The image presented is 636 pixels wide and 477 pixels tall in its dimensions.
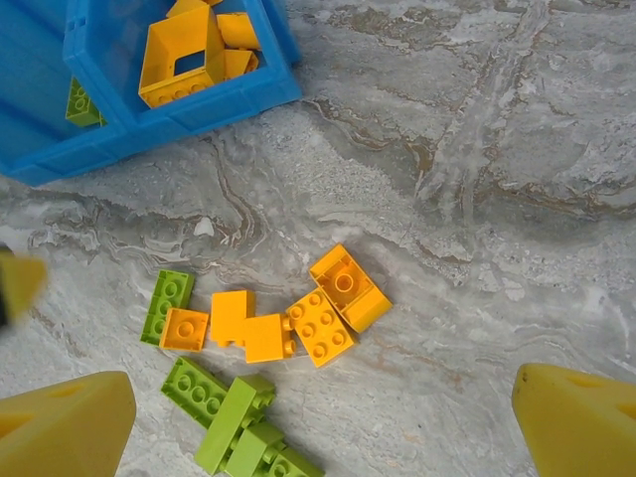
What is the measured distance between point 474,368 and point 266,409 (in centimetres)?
15.2

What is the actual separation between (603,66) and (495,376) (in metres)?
0.235

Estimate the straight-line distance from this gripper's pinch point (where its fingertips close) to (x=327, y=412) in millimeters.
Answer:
203

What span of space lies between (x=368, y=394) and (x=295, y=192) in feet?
0.556

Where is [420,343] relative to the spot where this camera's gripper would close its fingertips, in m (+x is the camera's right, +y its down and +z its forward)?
(0.069, 0.037, 0.175)

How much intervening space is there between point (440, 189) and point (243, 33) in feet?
0.764

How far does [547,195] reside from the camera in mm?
268

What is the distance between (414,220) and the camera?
0.962ft

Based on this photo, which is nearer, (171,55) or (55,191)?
(171,55)

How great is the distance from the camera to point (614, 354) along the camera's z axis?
232 millimetres

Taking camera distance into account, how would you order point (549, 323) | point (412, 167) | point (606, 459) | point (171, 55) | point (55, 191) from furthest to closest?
point (55, 191) → point (171, 55) → point (412, 167) → point (549, 323) → point (606, 459)

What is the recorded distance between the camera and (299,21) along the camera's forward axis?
383 mm

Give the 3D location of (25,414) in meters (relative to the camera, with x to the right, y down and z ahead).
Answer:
(-0.054, 0.032, 0.070)

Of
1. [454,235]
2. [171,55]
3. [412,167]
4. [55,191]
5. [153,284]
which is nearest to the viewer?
[454,235]

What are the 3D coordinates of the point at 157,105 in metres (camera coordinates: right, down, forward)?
(-0.143, -0.118, 0.342)

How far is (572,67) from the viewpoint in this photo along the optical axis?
286 mm

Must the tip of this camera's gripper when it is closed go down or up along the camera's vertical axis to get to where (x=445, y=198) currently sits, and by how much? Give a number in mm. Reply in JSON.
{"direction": "up", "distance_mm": 66}

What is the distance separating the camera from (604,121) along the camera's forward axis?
269 millimetres

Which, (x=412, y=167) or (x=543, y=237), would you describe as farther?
(x=412, y=167)

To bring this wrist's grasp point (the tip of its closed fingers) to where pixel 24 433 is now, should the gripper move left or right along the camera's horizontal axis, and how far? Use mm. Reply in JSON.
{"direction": "left", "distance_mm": 50}

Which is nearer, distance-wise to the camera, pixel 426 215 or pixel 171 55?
pixel 426 215

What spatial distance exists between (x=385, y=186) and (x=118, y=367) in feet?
0.917

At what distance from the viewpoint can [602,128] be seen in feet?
0.880

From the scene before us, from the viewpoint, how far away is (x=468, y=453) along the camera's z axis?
0.242 m

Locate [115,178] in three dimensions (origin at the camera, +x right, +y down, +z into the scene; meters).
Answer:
(-0.214, -0.064, 0.405)

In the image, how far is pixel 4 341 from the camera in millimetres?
393

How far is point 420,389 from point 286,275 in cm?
13.0
